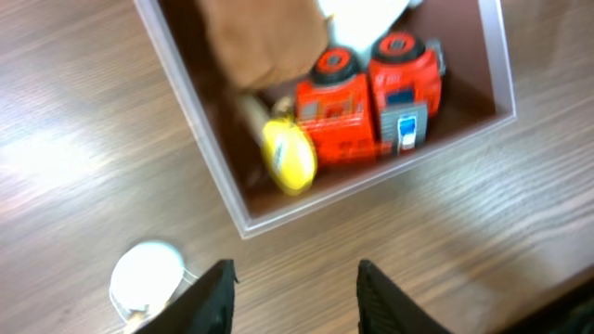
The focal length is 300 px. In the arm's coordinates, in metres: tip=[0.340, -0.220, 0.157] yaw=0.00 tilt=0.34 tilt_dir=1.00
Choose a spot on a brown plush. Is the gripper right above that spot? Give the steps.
Brown plush: pixel (266, 32)
Where the gripper would land: (259, 174)
Offset right in the image ~ 0.000 m
Offset up in the image ~ 0.096 m
Image right, in the arm's axes = (cos(yaw), sin(yaw)) = (cos(0.00), sin(0.00)) = (1.000, 0.000)
Image up, in the arm's axes = (-sin(yaw), cos(yaw)) = (0.000, 1.000)
Move = offset right * image right + offset up * image up = 0.000 * (1.000, 0.000) + 0.096 * (0.000, 1.000) = (0.000, 0.096) m
Goal = tip + move = (0.340, -0.220) + (0.000, 0.096) = (0.340, -0.124) m
Length of the move = sqrt(0.000**2 + 0.096**2) = 0.096 m
Lined up (within 0.02 m)? 0.096 >= 0.02, so no
